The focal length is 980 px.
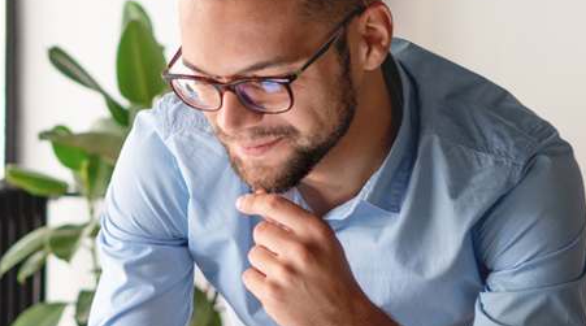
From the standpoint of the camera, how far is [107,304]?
1241mm

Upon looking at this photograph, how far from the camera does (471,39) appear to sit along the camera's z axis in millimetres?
2856

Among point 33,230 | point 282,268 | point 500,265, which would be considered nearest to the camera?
point 282,268

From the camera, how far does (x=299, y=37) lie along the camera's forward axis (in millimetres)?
1100

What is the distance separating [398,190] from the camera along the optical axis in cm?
123

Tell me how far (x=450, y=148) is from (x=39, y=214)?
1510 mm

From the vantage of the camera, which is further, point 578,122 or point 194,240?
point 578,122

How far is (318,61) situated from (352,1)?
0.09 metres

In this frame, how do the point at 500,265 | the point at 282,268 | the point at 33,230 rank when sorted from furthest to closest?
the point at 33,230
the point at 500,265
the point at 282,268

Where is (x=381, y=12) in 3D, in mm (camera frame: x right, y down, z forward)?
(103, -177, 1178)

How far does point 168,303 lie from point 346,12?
0.44m

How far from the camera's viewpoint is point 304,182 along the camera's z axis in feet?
4.18

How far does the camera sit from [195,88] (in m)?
1.12

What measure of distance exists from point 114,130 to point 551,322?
1175mm

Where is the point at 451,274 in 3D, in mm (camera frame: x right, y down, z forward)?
(191, 136, 1210)

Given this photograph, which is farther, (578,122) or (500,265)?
(578,122)

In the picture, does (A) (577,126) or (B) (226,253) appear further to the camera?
(A) (577,126)

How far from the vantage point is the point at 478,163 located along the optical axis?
3.88 feet

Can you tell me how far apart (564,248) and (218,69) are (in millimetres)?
437

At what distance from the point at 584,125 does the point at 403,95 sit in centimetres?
161

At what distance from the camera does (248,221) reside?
49.6 inches

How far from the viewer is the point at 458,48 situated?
9.42 feet

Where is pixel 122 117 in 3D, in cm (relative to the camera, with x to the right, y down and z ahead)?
(-37, -10, 208)
